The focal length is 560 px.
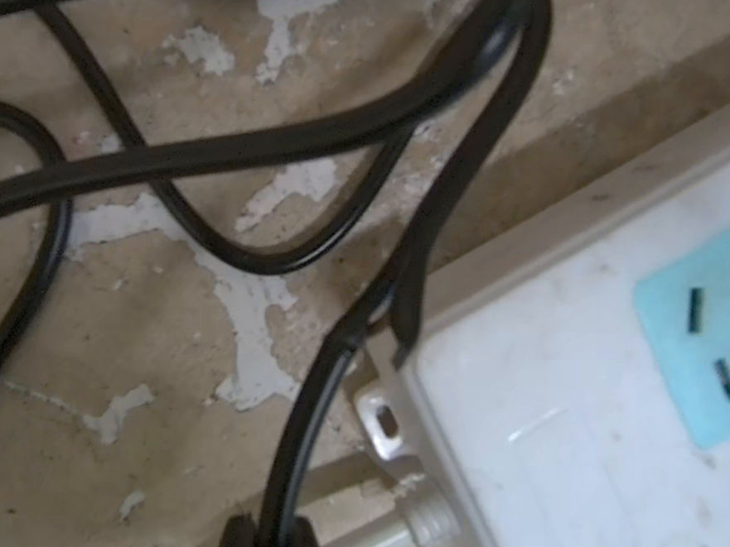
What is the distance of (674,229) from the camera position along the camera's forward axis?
0.375 feet

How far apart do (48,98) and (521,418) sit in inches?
4.52

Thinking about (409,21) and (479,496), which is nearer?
(479,496)

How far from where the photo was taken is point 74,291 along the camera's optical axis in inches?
4.59

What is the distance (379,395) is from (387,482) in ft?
0.081

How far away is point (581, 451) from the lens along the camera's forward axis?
113mm

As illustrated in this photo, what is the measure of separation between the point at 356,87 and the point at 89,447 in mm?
99

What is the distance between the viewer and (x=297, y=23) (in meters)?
0.124

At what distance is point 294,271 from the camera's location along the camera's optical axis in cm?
12.6

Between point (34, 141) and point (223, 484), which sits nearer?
point (34, 141)

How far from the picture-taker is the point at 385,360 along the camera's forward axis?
0.367ft

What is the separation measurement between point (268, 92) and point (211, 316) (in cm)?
5.0

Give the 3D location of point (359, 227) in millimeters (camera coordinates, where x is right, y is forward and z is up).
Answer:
(-2, 132, 10)

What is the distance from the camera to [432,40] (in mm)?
132

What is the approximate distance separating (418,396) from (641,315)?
0.044 metres

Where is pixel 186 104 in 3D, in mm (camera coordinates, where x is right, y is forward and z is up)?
(-41, 119, 36)

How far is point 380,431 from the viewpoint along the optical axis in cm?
12.8

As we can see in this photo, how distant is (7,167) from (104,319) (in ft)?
0.125

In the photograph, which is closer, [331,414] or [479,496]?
[479,496]

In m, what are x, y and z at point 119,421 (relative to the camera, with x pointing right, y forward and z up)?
(-0.056, 0.121, -0.032)

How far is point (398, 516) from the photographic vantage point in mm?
122
